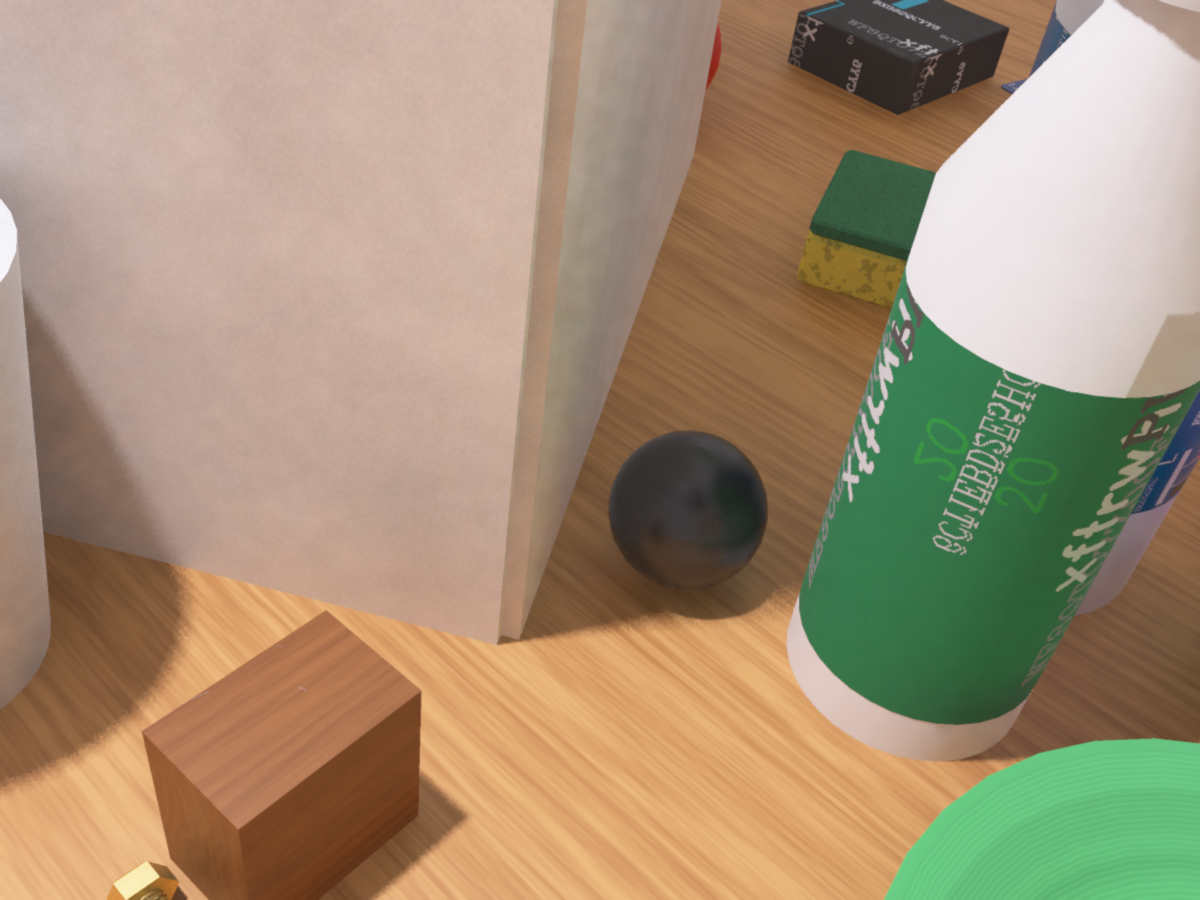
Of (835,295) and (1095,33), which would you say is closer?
(1095,33)

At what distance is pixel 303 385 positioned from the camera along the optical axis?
267 mm

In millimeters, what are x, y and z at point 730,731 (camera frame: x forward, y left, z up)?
(296, -32, -69)

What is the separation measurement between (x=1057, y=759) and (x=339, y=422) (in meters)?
0.180

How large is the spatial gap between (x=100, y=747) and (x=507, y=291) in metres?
0.141

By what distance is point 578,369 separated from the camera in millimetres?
303

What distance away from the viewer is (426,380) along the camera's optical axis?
258mm

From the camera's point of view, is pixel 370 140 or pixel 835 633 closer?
pixel 370 140

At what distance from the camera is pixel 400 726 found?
240mm

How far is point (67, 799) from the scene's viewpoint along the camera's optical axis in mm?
262

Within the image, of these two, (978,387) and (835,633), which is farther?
(835,633)

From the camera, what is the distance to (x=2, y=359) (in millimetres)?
227

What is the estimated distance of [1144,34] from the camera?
7.87 inches

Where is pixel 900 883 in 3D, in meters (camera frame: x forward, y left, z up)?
(0.245, -0.061, -0.088)

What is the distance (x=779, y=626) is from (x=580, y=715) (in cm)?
6.3

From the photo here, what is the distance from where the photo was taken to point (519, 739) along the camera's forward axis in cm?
28.7

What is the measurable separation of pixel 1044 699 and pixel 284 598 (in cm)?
20.0

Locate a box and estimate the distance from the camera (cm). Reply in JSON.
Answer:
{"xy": [897, 49], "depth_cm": 57.6}
